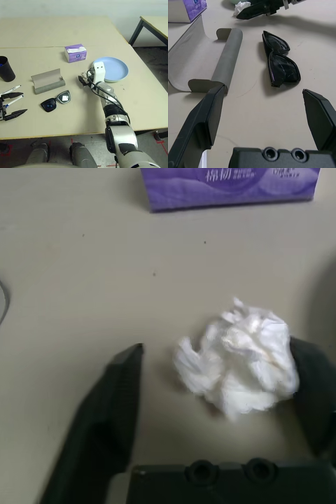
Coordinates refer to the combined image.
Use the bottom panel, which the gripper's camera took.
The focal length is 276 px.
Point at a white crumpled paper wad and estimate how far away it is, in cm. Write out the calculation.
Location: (240, 355)
Opposite edges: (211, 323), (273, 406)
Apparent size = √((273 − 211)² + (406 − 323)²) = 104 px
Real size ≈ 4.0 cm
Depth = focal length × real size ÷ apparent size = 276 × 4.0 ÷ 104 = 10.6 cm
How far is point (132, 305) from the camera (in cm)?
15.2
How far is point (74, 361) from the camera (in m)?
0.135
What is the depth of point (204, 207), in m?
0.201
